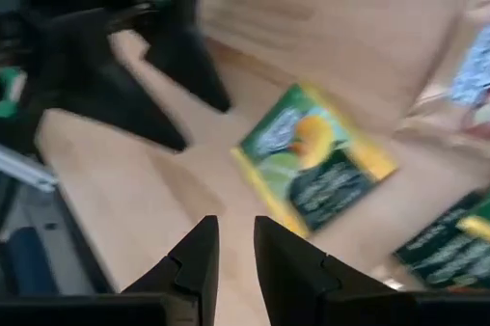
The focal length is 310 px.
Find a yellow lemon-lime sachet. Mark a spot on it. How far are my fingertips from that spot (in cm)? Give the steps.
Where the fingertips would meet: at (241, 227), depth ≈ 10.9 cm
Yellow lemon-lime sachet: at (313, 165), depth ≈ 17.1 cm
Ahead = object depth - fingertip depth = 17.1 - 10.9 = 6.2 cm
Right of the fingertips ≈ 4.6 cm
Down from the fingertips ≈ -2.3 cm
Total distance = √(ahead² + right² + down²) = √(6.2² + 4.6² + (-2.3)²) = 8.1 cm
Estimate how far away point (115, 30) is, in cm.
18.0
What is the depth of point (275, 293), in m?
0.084
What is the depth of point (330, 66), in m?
0.175
